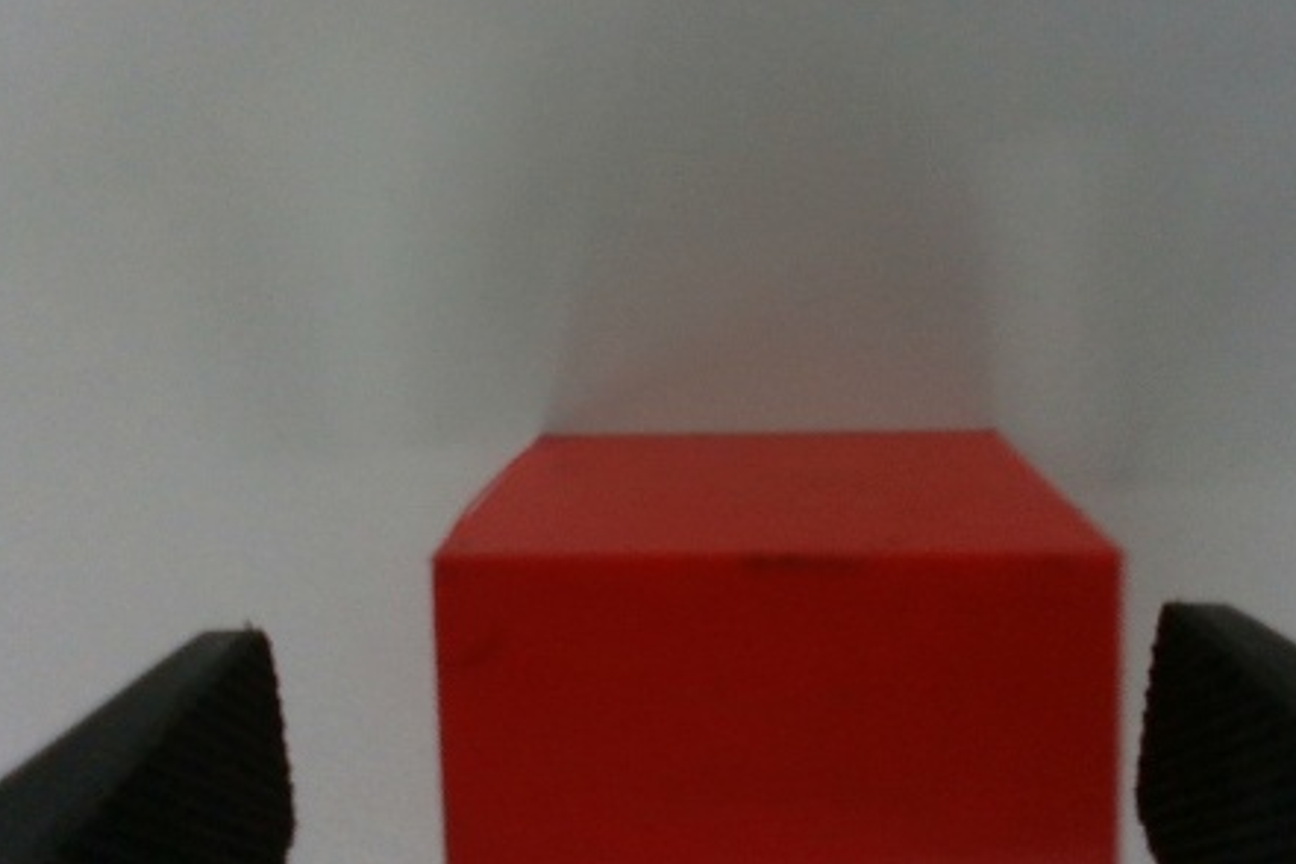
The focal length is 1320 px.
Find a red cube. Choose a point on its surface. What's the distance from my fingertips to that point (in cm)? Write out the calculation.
Where the fingertips would meet: at (729, 773), depth ≈ 11.9 cm
Red cube: at (780, 624), depth ≈ 10.1 cm
Ahead = object depth − fingertip depth = 10.1 − 11.9 = -1.8 cm
Right of the fingertips ≈ 0.3 cm
Down from the fingertips ≈ -1.6 cm
Distance = √(ahead² + right² + down²) = √((-1.8)² + 0.3² + (-1.6)²) = 2.4 cm
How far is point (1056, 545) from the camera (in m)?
0.108
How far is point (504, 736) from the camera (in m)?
0.103
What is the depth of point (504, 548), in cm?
10.3
